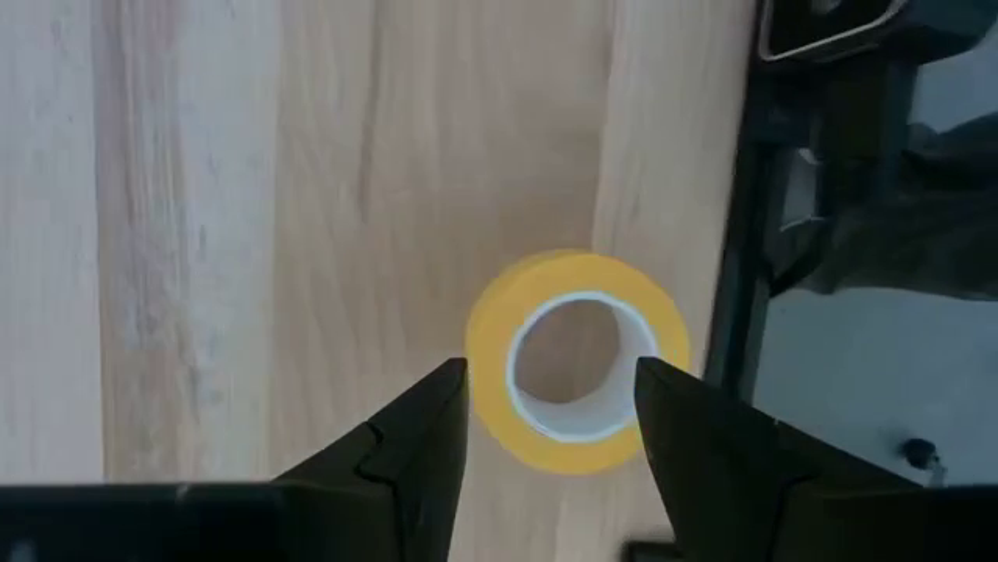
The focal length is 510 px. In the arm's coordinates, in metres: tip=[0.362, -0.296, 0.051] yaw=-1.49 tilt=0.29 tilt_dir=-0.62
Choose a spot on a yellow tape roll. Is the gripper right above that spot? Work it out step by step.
Yellow tape roll: pixel (577, 362)
Where the gripper would land: (522, 345)
Offset right in the image ≈ 0.024 m
Offset up in the image ≈ -0.013 m
Image right, in the arm's axes = (cos(yaw), sin(yaw)) = (cos(-1.49), sin(-1.49)) = (0.081, -0.997)
Image up, in the arm's axes = (-sin(yaw), cos(yaw)) = (0.997, 0.081)
Move = offset right × image right + offset up × image up = 0.024 × (0.081, -0.997) + (-0.013) × (0.997, 0.081) = (-0.011, -0.025) m
New position = tip + move = (0.362, -0.296) + (-0.011, -0.025) = (0.351, -0.321) m
Length of the move = √((-0.011)² + (-0.025)²) = 0.027 m
Lined up (within 0.02 m)? 0.027 ≥ 0.02, so no
